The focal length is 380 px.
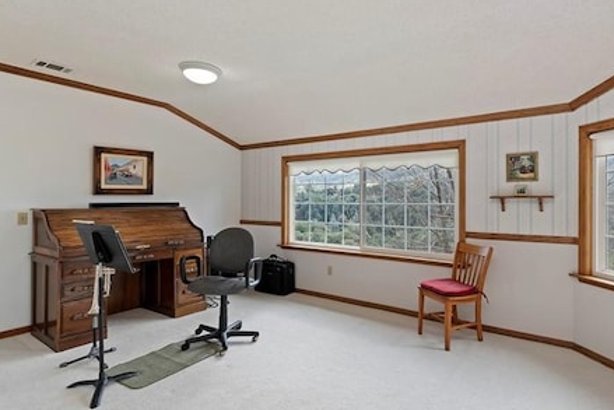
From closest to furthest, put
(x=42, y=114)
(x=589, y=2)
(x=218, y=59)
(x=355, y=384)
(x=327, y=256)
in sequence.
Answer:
(x=589, y=2) → (x=355, y=384) → (x=218, y=59) → (x=42, y=114) → (x=327, y=256)

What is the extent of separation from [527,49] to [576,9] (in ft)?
1.59

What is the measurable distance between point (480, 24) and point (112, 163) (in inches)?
153

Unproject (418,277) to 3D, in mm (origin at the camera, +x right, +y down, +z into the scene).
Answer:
(1215, 776, 3985)

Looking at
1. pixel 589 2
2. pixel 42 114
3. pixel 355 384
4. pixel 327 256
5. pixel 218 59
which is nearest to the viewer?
pixel 589 2

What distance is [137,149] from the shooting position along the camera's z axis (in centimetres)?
459

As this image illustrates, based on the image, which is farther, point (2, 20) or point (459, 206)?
point (459, 206)

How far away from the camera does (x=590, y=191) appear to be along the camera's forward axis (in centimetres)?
291

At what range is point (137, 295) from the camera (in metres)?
4.54

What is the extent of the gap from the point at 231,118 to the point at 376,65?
2.42 metres

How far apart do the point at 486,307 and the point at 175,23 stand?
355 centimetres

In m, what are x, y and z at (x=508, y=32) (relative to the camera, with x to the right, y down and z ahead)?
(1.33, -1.14, 2.34)

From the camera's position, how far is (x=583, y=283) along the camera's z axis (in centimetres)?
293

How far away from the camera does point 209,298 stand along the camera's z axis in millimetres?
4802

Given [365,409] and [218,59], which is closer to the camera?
[365,409]

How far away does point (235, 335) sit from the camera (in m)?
3.46

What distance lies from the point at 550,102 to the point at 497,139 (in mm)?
538

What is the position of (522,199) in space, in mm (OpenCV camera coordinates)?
(1998, -53, 3317)

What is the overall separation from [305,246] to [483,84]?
2.99 metres

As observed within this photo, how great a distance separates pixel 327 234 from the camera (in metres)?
5.06

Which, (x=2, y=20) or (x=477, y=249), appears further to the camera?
(x=477, y=249)

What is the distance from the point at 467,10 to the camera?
217 centimetres

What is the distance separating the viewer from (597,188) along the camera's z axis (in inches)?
114
